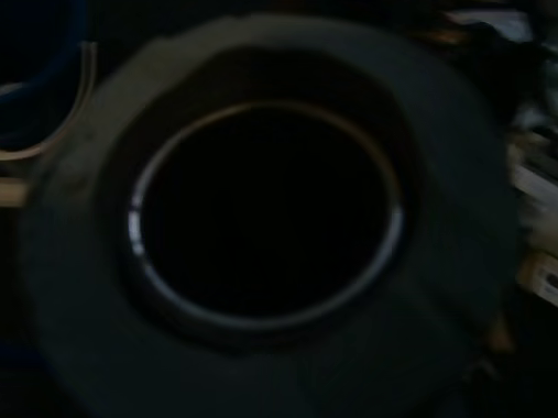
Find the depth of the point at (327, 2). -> Roughly 37.4 inches.
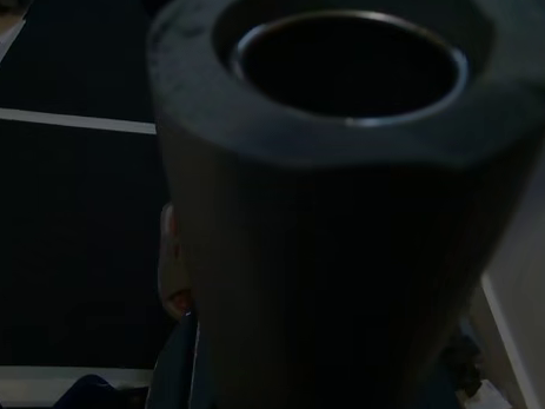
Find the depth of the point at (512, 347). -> Roughly 29.8 inches.
